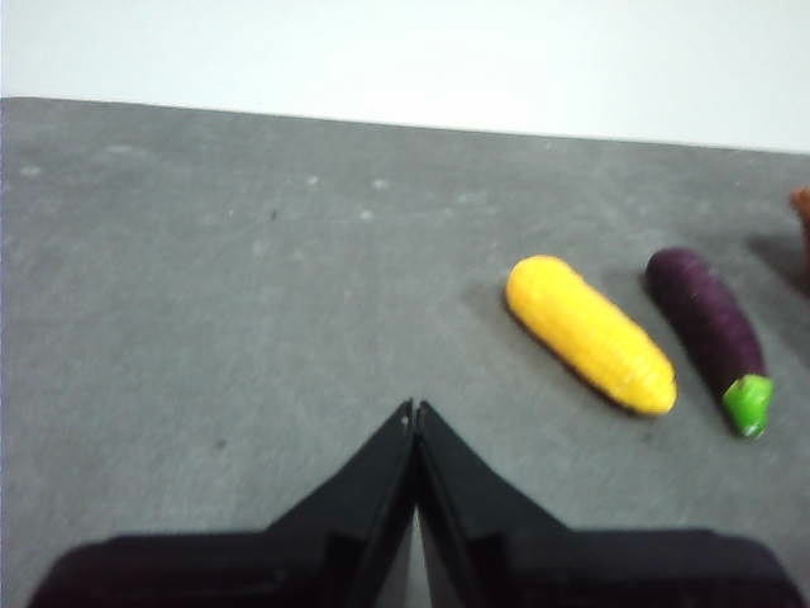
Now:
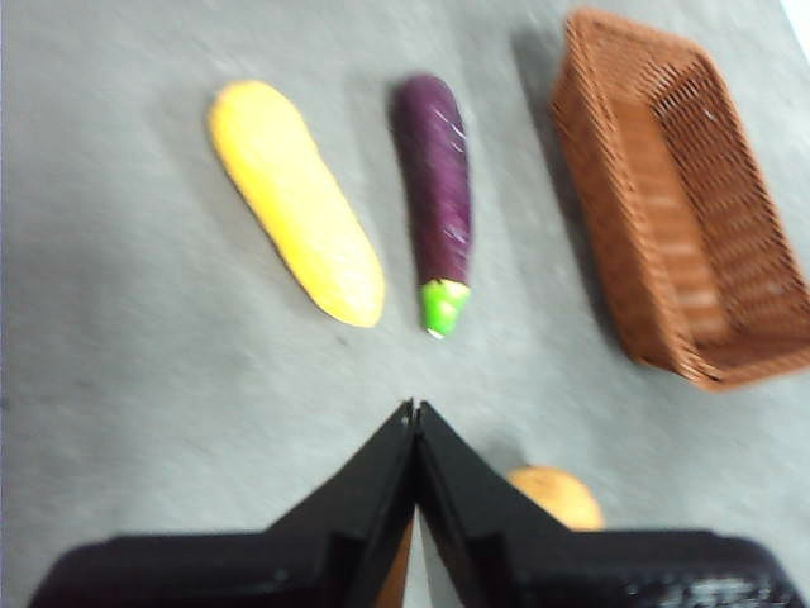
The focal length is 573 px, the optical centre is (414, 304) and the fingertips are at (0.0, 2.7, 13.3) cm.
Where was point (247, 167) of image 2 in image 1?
[535, 302]
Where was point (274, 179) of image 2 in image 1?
[558, 304]
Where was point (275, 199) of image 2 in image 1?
[561, 318]
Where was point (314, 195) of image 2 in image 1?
[593, 310]
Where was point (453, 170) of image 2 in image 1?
[720, 294]
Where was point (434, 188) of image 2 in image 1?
[704, 310]
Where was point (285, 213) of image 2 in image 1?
[570, 325]
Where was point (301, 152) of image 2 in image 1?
[577, 286]
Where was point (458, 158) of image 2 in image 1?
[722, 288]
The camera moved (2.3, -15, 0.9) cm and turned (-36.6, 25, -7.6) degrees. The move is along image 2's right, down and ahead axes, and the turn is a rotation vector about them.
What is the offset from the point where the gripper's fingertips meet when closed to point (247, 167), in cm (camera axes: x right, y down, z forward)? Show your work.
Same point in image 1: (535, 302)
Lens distortion: small
Without the rotation = (535, 302) rotated by (36.6, -25, 7.6) degrees = (299, -129)
Disparity in y = -129 - 167 = -296 px
Pixels from centre = -129 - 304 = -433 px
Depth = (focal length × move down - pixels from centre × move ahead) / disparity = (573 × (-15) - (-433) × 0.9) / (-296) = (-8595 - (-389.7)) / (-296) = -8205.3 / (-296) = 27.7 cm
Right of the camera = (x - centre x) × depth / focal length = (247 - 414) × 27.7 / 573 = -8.1 cm
Down from the camera = (y - centre y) × depth / focal length = (167 - 304) × 27.7 / 573 = -6.6 cm
From the fingertips = (right, down, depth) - fingertips = (-8.1, -6.6, 27.7) - (0.0, 2.7, 13.3) = (-8.1, -9.3, 14.4) cm
Would closing now pinch that exact spot? no
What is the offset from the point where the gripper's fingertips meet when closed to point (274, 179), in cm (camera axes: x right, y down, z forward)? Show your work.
Same point in image 1: (558, 304)
Lens distortion: small
Without the rotation = (558, 304) rotated by (36.6, -25, 7.6) degrees = (326, -117)
Disparity in y = -117 - 179 = -296 px
Pixels from centre = -117 - 304 = -421 px
Depth = (focal length × move down - pixels from centre × move ahead) / disparity = (573 × (-15) - (-421) × 0.9) / (-296) = (-8595 - (-378.9)) / (-296) = -8216.1 / (-296) = 27.8 cm
Right of the camera = (x - centre x) × depth / focal length = (274 - 414) × 27.8 / 573 = -6.8 cm
Down from the camera = (y - centre y) × depth / focal length = (179 - 304) × 27.8 / 573 = -6.1 cm
From the fingertips = (right, down, depth) - fingertips = (-6.8, -6.1, 27.8) - (0.0, 2.7, 13.3) = (-6.8, -8.8, 14.5) cm
Would closing now pinch that exact spot? no
